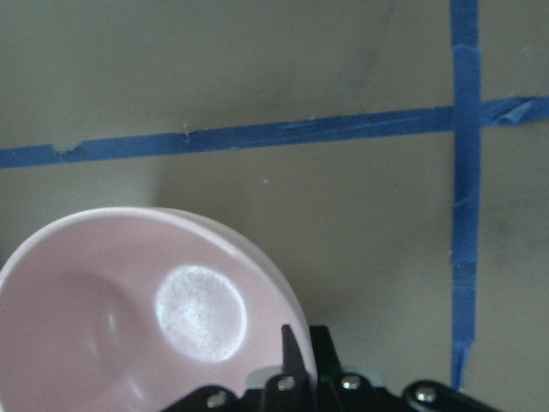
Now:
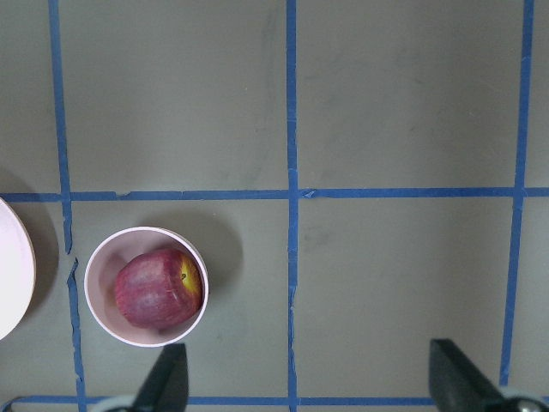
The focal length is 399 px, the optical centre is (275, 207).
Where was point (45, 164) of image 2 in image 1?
out of view
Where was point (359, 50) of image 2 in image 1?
out of view
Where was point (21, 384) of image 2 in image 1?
out of view
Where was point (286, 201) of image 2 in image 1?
[449, 136]
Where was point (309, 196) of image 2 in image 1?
[514, 120]
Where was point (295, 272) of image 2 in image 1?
[469, 312]
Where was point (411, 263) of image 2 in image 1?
out of view
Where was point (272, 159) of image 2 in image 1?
[407, 23]
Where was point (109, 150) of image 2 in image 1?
[25, 53]
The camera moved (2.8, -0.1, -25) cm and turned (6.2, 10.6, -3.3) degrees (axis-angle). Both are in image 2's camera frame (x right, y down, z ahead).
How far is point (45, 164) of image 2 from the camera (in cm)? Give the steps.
In image 1: out of view, so can't triangulate
Depth ~ 42.2 cm
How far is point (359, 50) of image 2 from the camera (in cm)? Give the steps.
In image 1: out of view, so can't triangulate
Depth ~ 39.8 cm
